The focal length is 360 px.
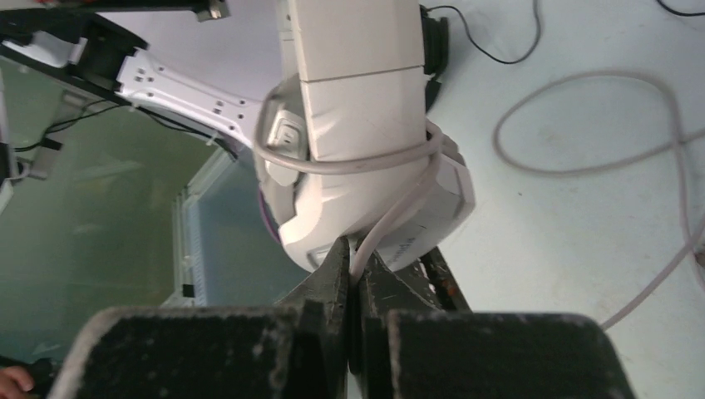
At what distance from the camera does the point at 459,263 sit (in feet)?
1.316

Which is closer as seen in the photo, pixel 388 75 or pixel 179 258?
pixel 388 75

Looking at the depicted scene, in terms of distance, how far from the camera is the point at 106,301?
1.447m

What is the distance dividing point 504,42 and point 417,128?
398 millimetres

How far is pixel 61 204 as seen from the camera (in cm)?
110.5

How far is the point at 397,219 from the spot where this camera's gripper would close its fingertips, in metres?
0.027

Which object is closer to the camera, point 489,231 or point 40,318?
point 489,231

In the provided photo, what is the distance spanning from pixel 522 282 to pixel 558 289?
32 millimetres

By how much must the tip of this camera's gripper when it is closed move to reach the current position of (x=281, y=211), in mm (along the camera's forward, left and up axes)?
(3, 31, 13)

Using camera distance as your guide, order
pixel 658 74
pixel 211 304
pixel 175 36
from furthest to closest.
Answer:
pixel 211 304 > pixel 175 36 > pixel 658 74

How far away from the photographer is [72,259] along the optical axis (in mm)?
1262

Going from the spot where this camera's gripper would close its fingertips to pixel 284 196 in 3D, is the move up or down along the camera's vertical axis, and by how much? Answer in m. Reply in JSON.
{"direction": "up", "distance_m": 0.019}

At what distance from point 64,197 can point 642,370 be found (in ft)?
4.591

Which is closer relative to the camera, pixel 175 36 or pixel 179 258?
pixel 175 36

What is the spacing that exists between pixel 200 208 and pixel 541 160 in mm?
752

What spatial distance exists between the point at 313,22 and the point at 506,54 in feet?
1.313

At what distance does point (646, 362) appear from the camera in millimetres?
279

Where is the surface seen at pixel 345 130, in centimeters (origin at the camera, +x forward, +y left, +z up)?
(11.6, 0.3, 2.3)

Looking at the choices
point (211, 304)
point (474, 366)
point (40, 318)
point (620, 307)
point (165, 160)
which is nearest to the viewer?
point (474, 366)

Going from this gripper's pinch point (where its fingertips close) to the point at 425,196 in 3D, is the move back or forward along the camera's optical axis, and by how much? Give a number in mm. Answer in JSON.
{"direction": "back", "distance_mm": 18}

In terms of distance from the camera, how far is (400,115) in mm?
116

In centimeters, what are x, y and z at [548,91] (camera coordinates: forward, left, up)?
(38.7, -21.0, 11.9)

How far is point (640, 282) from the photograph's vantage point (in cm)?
29.3

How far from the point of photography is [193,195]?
896 millimetres

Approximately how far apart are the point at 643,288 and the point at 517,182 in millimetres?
144

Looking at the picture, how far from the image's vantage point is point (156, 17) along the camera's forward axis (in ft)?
1.984

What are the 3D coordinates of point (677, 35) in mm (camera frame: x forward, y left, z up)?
(323, -294, 150)
